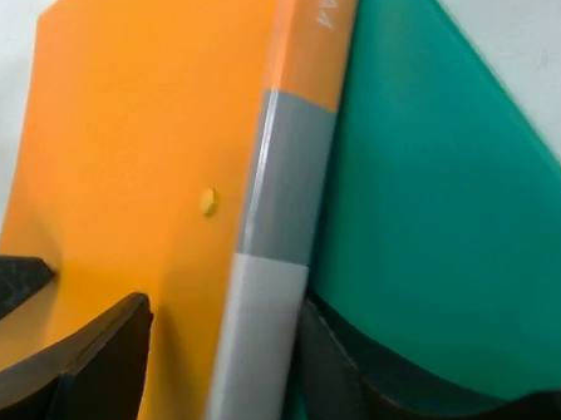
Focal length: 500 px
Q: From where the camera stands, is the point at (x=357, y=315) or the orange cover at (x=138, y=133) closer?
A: The point at (x=357, y=315).
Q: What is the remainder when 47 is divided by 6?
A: The remainder is 5
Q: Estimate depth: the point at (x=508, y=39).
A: 12.8 centimeters.
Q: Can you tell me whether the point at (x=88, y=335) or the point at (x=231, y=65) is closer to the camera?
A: The point at (x=88, y=335).
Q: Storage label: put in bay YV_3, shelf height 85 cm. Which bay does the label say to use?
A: The label says to use bay YV_3.
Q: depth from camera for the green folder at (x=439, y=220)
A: 12.0 centimeters.
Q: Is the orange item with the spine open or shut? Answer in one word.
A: Shut
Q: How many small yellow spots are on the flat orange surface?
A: Just one spot
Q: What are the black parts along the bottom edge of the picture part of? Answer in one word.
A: Gripper
